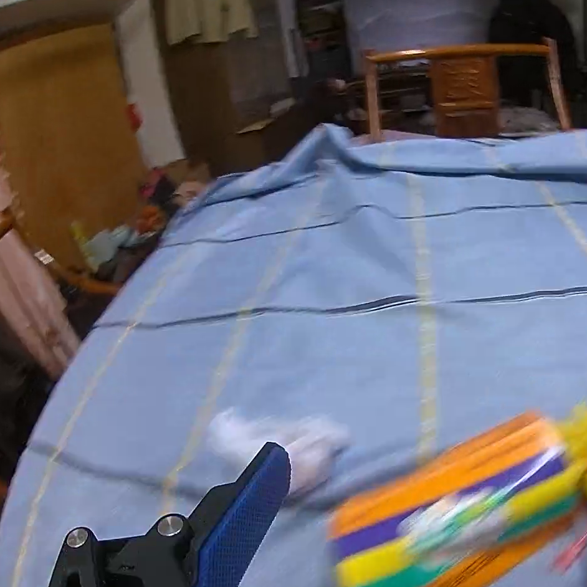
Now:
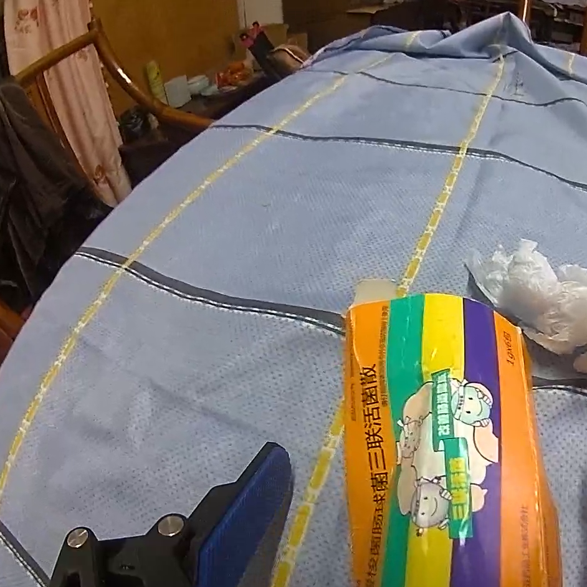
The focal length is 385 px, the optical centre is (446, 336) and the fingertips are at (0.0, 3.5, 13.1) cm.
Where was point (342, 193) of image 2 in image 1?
[169, 378]
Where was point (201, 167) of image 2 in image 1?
[90, 369]
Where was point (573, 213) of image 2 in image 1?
[321, 345]
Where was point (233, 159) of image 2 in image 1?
[108, 359]
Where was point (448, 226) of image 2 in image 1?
[225, 393]
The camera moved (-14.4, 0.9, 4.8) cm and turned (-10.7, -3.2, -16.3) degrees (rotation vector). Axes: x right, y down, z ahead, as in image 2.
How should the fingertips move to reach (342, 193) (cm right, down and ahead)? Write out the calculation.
Match in image 1: (169, 378)
Lens distortion: too large to triangulate
Depth ≈ 20.7 cm
Right of the camera ≈ -6.0 cm
Down from the camera ≈ -8.3 cm
Offset = (right, down, depth) − fingertips = (-6.0, -8.3, 20.7) − (0.0, 3.5, 13.1) = (-6.0, -11.8, 7.6) cm
Between the fingers? no
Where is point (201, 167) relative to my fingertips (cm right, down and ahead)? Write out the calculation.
Match in image 1: (90, 369)
Lens distortion: too large to triangulate
Depth ≈ 21.9 cm
Right of the camera ≈ -17.8 cm
Down from the camera ≈ -12.3 cm
Offset = (right, down, depth) − fingertips = (-17.8, -12.3, 21.9) − (0.0, 3.5, 13.1) = (-17.8, -15.8, 8.8) cm
Between the fingers? no
